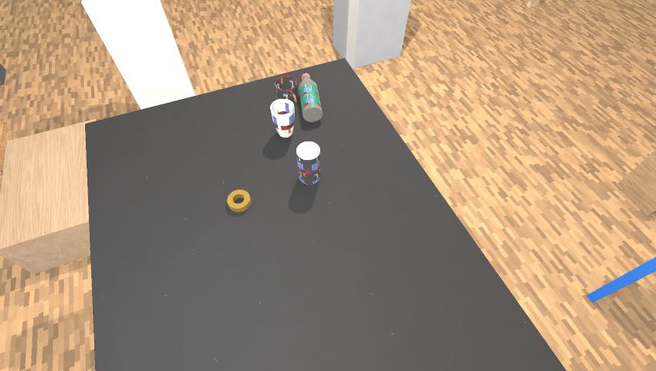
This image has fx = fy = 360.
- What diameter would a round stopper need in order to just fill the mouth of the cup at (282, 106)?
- 0.066 meters
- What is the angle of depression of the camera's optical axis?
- 55°
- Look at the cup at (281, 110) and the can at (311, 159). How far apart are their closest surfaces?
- 0.126 meters
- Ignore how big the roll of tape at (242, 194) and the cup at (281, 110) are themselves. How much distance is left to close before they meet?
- 0.230 meters
